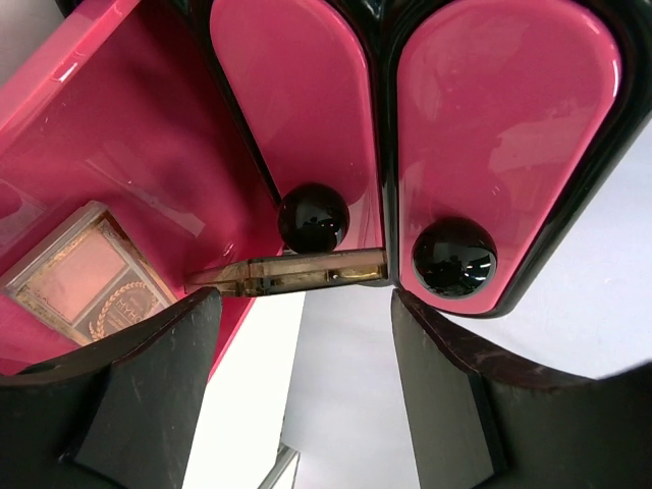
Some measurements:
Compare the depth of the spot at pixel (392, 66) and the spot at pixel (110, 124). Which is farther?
The spot at pixel (110, 124)

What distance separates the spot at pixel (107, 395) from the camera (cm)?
7.2 cm

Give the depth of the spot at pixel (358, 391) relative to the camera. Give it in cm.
54.8 cm

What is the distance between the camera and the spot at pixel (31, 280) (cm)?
14.2 cm

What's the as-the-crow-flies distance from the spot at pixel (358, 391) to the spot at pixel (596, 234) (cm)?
34.3 cm

